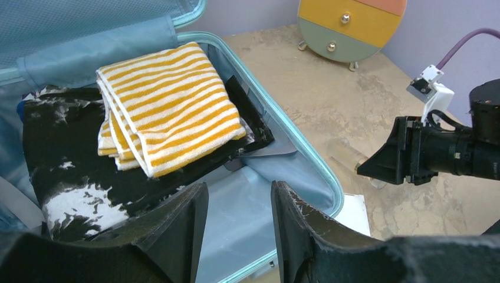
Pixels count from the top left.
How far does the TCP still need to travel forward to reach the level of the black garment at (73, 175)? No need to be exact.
The black garment at (73, 175) lies ahead of the gripper tips, along the gripper axis, by 11 cm.
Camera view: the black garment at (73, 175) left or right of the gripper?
In the photo, the black garment at (73, 175) is found to the left of the gripper.
